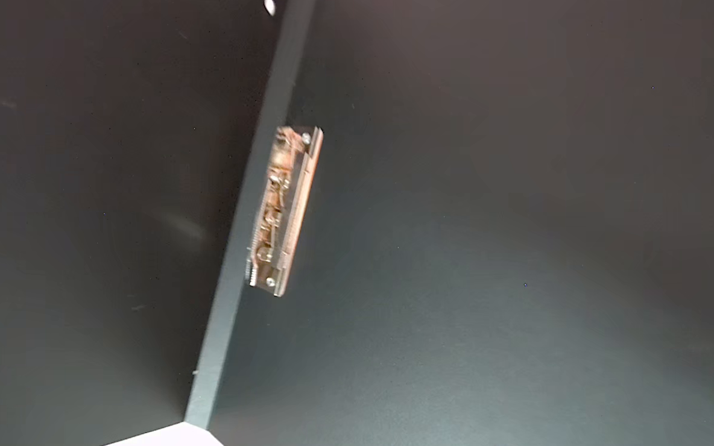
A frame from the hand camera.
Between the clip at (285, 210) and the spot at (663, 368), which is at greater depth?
The clip at (285, 210) is further.
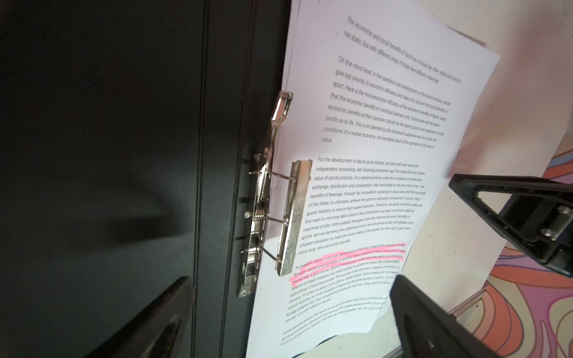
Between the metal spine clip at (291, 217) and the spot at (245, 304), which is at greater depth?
The spot at (245, 304) is further.
